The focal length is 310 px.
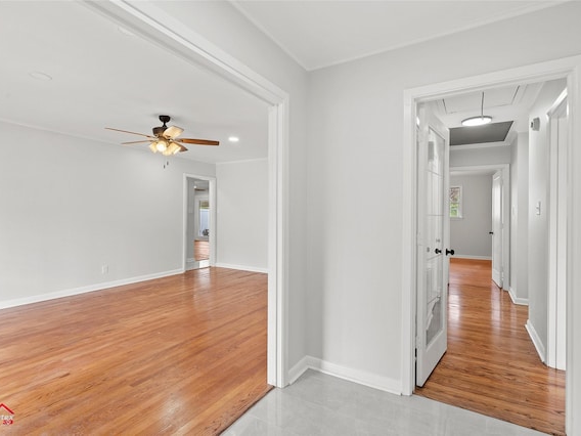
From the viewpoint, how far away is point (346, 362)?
2.53 metres

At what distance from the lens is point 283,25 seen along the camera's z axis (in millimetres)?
2129

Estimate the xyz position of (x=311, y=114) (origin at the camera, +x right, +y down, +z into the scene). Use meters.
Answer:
(0.18, -0.89, 2.71)

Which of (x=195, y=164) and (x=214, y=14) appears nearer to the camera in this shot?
(x=214, y=14)

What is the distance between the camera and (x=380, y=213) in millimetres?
2397

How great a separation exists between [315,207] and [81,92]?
9.12 feet

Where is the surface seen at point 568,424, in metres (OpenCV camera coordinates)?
(1.64, 1.22, 1.86)

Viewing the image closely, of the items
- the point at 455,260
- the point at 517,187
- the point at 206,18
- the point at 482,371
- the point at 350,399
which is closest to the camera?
the point at 206,18

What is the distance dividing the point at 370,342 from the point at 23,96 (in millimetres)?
4343

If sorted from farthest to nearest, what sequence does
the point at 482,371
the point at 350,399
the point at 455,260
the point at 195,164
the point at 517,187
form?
the point at 455,260
the point at 195,164
the point at 517,187
the point at 482,371
the point at 350,399

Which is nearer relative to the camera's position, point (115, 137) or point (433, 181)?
point (433, 181)

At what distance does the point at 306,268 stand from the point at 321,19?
1.85 metres

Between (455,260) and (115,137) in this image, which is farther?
(455,260)

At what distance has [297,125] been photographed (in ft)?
8.44

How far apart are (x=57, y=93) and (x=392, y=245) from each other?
3700mm

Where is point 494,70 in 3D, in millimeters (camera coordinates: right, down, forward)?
(1327, -962, 2048)

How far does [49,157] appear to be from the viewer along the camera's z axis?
4.75m

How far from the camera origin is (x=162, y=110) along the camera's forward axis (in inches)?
152

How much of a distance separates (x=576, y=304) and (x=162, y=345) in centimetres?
332

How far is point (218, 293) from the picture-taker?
17.3ft

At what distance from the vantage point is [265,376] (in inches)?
102

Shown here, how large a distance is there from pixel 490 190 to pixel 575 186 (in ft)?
28.0

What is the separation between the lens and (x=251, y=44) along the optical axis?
2095 mm
